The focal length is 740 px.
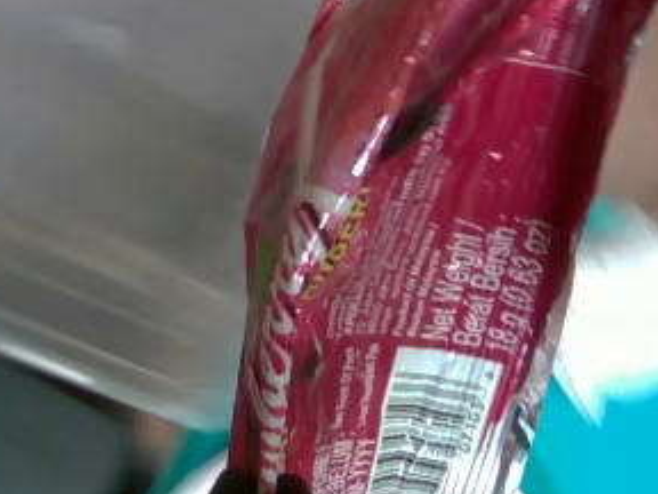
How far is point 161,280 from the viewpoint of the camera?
0.293 m

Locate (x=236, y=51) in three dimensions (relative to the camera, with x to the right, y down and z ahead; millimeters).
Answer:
(-36, -75, 283)

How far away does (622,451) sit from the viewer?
328 millimetres

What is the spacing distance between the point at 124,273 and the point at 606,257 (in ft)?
0.597

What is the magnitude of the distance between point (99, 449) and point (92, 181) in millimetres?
110

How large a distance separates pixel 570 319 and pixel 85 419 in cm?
19.4

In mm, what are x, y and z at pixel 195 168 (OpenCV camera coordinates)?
(-53, -31, 287)

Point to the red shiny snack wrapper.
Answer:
(444, 220)

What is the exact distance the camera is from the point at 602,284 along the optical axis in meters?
0.277

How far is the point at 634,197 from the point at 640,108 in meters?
0.036

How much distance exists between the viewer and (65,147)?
28.0 cm

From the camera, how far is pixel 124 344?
0.970ft

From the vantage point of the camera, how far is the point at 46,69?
27.5 centimetres

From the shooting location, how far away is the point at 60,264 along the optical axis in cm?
28.7

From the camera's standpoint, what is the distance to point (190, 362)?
0.300 metres
